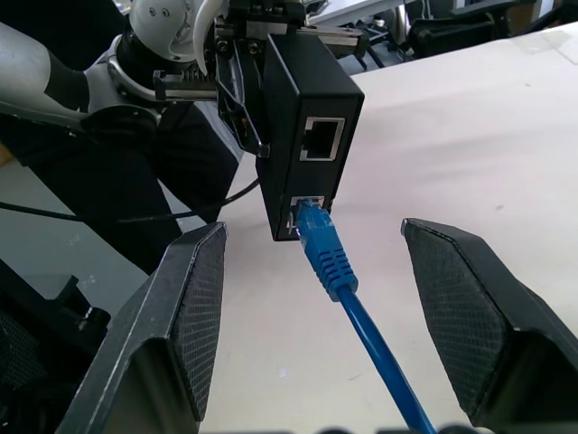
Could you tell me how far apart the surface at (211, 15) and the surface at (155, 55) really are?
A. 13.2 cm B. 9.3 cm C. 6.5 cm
A.
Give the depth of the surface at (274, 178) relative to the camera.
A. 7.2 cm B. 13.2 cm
B.
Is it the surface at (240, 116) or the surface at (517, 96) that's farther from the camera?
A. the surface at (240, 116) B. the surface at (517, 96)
B.
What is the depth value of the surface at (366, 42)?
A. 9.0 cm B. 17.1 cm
B.
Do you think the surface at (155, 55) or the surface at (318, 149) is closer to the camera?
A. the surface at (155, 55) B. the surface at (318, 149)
B.
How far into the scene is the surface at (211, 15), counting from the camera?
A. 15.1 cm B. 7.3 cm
A.
